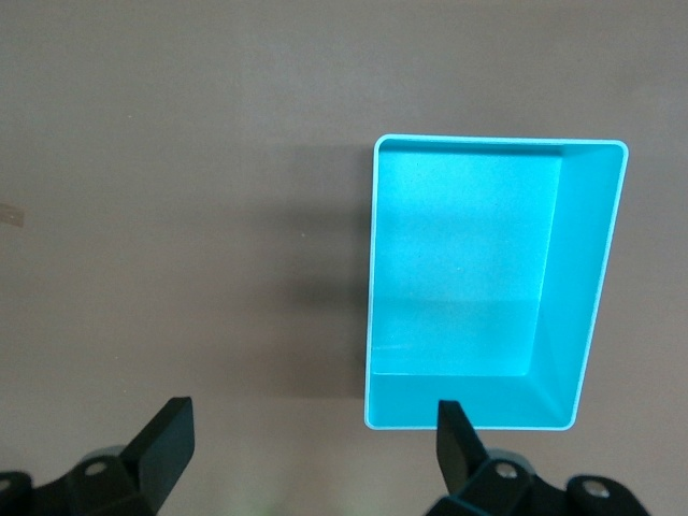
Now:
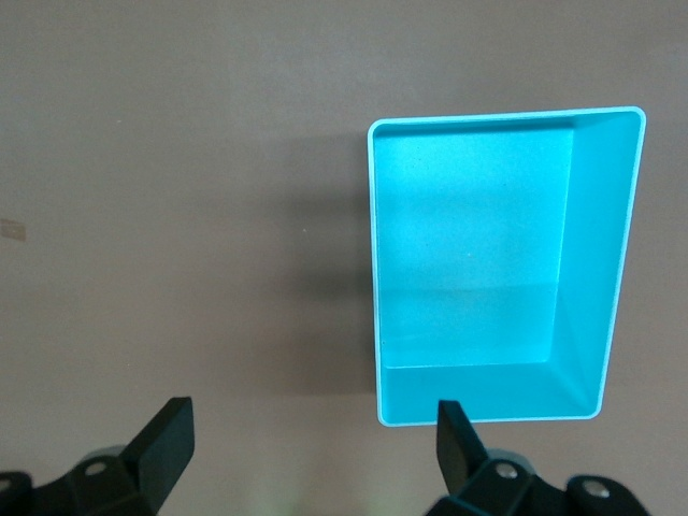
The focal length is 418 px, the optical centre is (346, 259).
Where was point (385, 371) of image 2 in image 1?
[373, 376]
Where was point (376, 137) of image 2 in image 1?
[381, 150]
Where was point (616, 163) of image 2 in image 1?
[600, 191]
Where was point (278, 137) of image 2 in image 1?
[285, 144]
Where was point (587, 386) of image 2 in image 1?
[564, 399]
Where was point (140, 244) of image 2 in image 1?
[139, 238]
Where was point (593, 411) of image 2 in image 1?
[568, 423]
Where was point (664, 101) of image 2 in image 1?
[644, 138]
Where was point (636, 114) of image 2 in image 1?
[620, 147]
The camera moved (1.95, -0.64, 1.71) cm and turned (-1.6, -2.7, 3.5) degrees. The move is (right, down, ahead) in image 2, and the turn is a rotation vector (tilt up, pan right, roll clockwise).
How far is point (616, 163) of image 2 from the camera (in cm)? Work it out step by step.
In image 1: (600, 191)
Lens distortion: small
Corrected for the turn = (600, 191) rotated by (1.6, 2.7, -3.5) degrees = (624, 160)
Parallax in x = 624 - 616 = 8 px, too small to triangulate
Estimated depth: about 38.8 cm
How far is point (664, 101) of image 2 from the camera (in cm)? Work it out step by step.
In image 1: (644, 138)
Lens distortion: small
Corrected for the turn = (644, 138) rotated by (1.6, 2.7, -3.5) degrees = (669, 101)
Parallax in x = 669 - 664 = 5 px, too small to triangulate
Estimated depth: about 44.2 cm
